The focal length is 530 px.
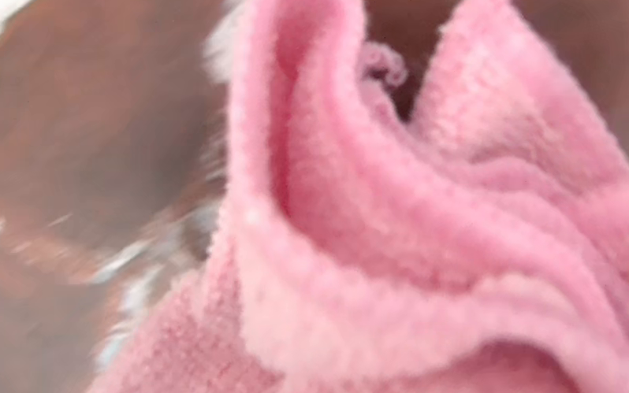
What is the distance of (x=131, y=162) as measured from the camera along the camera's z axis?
0.108 metres

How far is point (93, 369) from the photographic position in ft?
0.448

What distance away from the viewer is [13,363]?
14.2 centimetres

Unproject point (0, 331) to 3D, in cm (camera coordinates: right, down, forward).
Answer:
(-7.1, 2.7, 13.9)

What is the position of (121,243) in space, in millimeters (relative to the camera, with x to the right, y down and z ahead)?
(-39, 8, 118)

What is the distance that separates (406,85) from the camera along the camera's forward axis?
0.283 feet

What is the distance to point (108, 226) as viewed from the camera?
11.7 cm

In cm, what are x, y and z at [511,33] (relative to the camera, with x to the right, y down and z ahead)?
(3.0, -2.3, 7.5)

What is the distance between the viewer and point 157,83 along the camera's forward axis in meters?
0.099

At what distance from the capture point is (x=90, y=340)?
0.436 ft

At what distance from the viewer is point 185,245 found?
114 mm

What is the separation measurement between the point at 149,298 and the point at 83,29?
0.054 m

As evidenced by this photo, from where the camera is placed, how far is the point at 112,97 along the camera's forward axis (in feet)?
0.337

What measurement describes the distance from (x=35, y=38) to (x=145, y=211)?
3.7 cm

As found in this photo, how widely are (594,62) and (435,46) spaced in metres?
0.025
